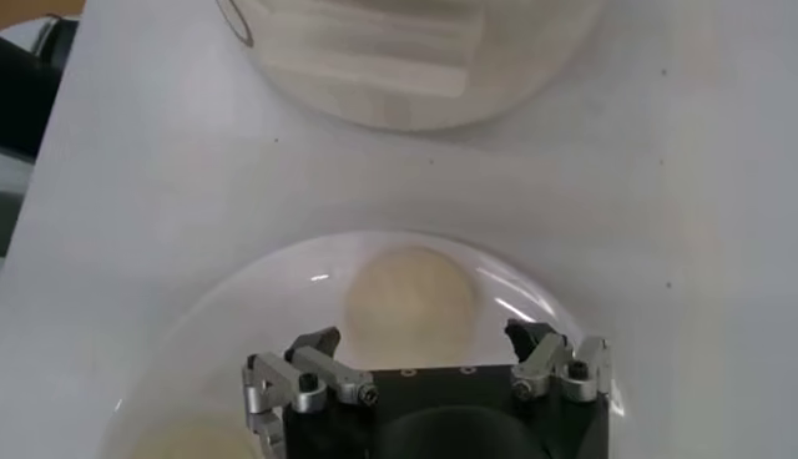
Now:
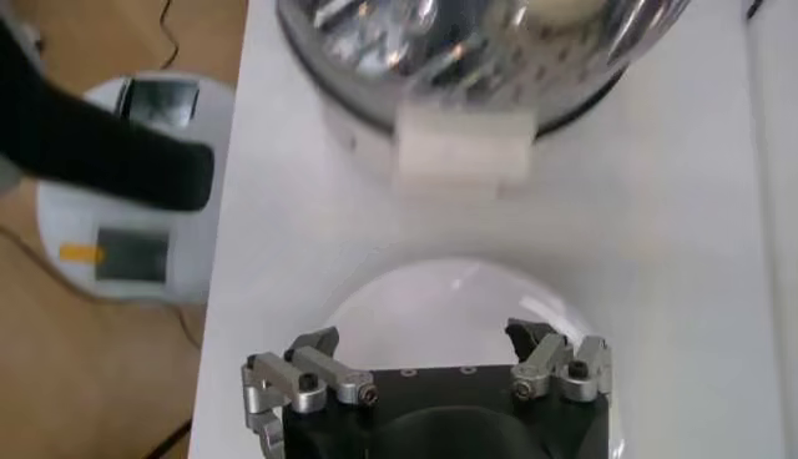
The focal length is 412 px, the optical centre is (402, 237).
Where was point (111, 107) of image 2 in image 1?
[28, 50]
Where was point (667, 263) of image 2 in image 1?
[724, 261]
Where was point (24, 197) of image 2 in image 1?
out of view
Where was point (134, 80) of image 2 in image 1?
[61, 21]
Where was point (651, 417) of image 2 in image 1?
out of view
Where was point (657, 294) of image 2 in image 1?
[709, 306]
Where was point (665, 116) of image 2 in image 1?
[722, 56]
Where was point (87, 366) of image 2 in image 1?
out of view
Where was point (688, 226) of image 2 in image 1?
[754, 209]
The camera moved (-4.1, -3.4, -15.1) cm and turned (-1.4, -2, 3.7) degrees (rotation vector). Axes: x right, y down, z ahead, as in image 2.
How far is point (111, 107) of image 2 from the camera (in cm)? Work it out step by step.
Match in image 1: (28, 50)
Lens distortion: small
Corrected for the turn = (28, 50) rotated by (1.4, 2, -3.7) degrees = (39, 67)
Disparity in x = 39 - 111 = -72 px
Pixels from centre = 39 - 402 = -363 px
Depth = (focal length * move right - pixels from centre * move ahead) / disparity = (412 * (-4.1) - (-363) * (-15.1)) / (-72) = (-1689.2 - 5481.3) / (-72) = -7170.5 / (-72) = 99.6 cm
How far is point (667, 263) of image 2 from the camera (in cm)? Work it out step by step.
Match in image 1: (724, 261)
Lens distortion: small
Corrected for the turn = (724, 261) rotated by (1.4, 2, -3.7) degrees = (748, 230)
Disparity in x = 748 - 667 = 81 px
Pixels from centre = 748 - 402 = 346 px
Depth = (focal length * move right - pixels from centre * move ahead) / disparity = (412 * (-4.1) - 346 * (-15.1)) / 81 = (-1689.2 - (-5224.6)) / 81 = 3535.4 / 81 = 43.6 cm
